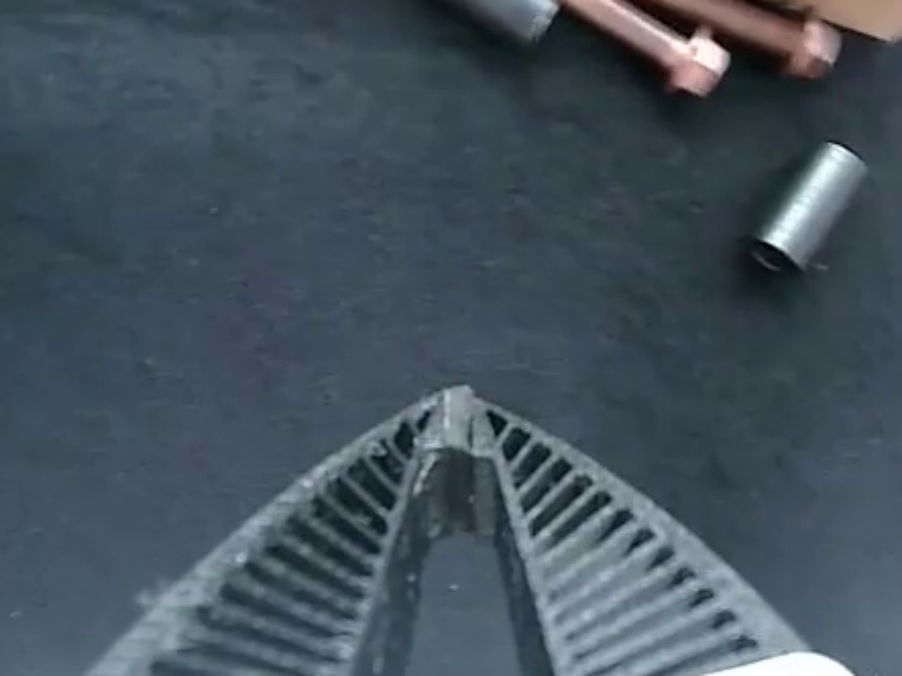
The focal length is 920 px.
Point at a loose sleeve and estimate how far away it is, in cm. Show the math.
Position in the image: (809, 206)
Edges: (783, 192), (834, 225)
Apparent span = √((834 − 783)² + (225 − 192)²) = 61 px
True span ≈ 1.6 cm
Distance from the camera = focal length × true span ÷ apparent span = 920 × 1.6 ÷ 61 = 24.1 cm
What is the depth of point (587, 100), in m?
0.24
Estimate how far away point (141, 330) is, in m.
0.20
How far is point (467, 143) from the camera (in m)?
0.23
